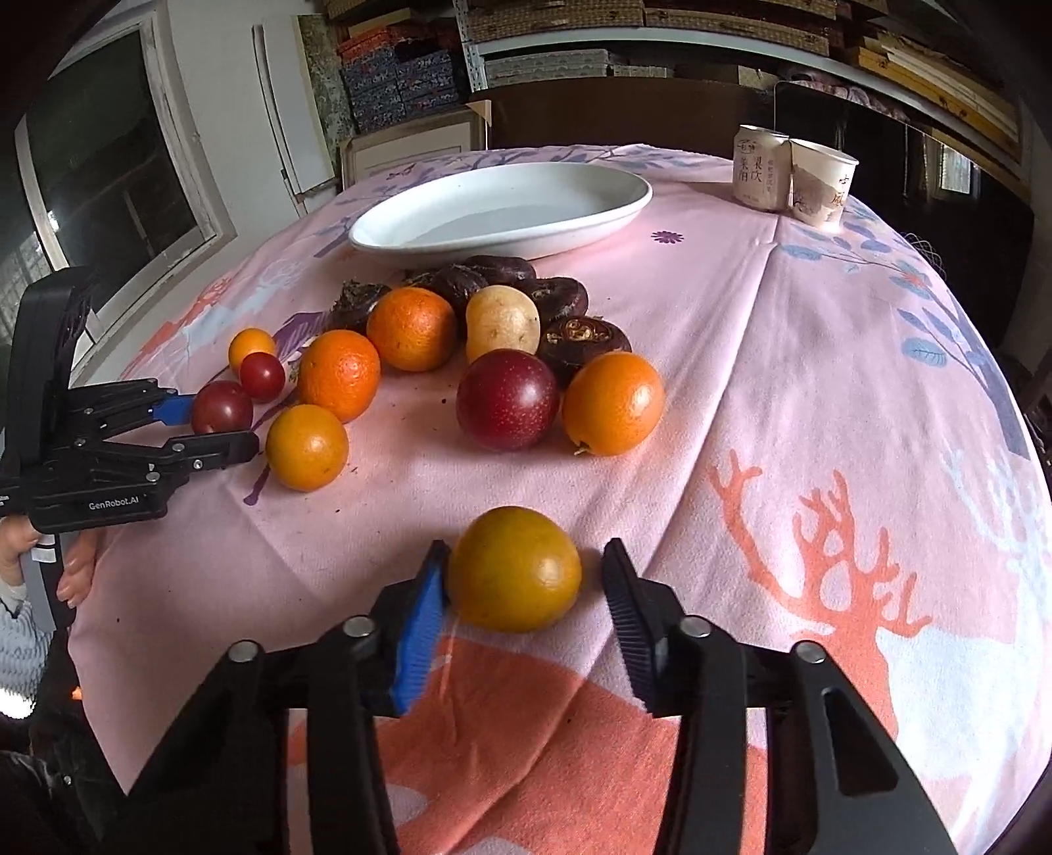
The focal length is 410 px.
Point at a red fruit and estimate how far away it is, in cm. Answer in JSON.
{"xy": [509, 393], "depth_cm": 13.9}
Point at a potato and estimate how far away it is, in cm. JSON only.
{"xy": [502, 316], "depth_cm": 16.3}
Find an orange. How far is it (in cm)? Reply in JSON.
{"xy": [341, 363], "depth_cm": 16.2}
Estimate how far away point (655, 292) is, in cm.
22.3
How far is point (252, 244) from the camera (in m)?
1.049
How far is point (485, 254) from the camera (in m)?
0.224
